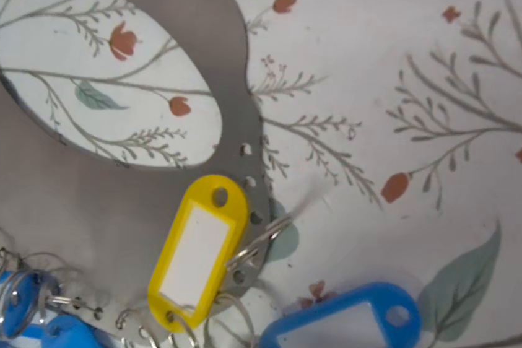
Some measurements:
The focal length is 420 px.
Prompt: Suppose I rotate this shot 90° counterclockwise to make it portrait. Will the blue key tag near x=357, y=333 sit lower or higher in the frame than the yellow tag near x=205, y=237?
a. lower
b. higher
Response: b

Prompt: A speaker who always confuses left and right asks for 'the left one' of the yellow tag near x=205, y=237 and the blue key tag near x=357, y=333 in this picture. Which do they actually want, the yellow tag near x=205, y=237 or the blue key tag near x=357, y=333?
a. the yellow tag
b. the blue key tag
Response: b

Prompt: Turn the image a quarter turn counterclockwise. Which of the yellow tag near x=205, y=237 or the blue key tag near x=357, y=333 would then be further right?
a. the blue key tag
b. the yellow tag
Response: a

